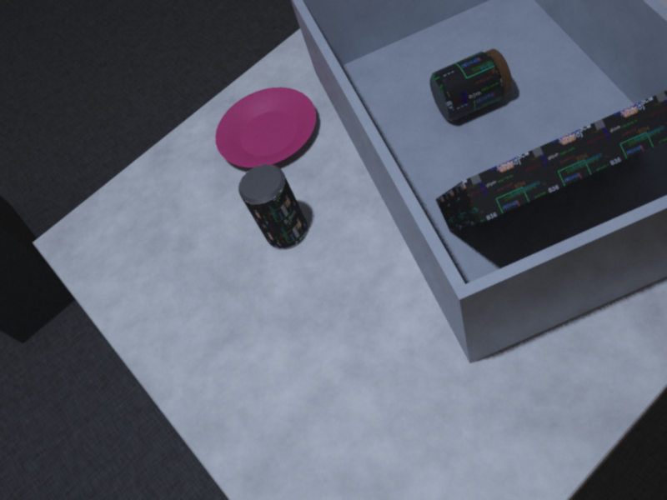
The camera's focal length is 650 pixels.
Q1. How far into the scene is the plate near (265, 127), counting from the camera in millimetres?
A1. 1099 millimetres

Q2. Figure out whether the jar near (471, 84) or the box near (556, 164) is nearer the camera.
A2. The box

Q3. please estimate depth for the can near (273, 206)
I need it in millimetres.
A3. 872 millimetres

